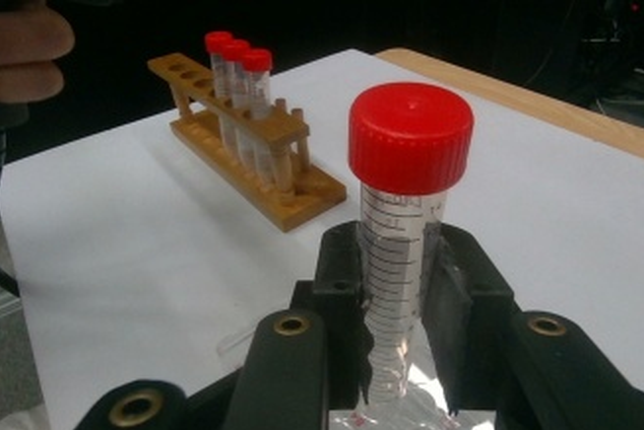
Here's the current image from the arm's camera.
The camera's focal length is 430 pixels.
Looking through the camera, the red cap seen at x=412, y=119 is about 56 millimeters away.
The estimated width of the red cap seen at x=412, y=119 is 16 millimeters.
